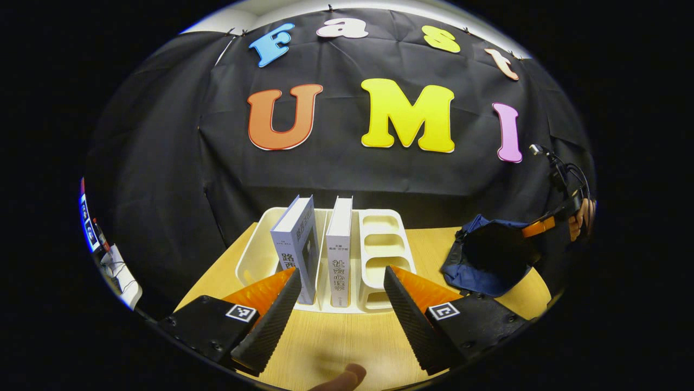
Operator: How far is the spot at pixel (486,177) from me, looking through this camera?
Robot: 0.527 metres
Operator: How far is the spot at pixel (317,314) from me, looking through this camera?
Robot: 0.282 metres
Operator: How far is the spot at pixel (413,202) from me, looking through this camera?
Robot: 0.586 metres
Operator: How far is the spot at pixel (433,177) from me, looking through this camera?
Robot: 0.553 metres
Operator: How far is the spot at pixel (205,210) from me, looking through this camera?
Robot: 0.594 metres
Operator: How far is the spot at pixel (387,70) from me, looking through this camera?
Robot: 0.433 metres
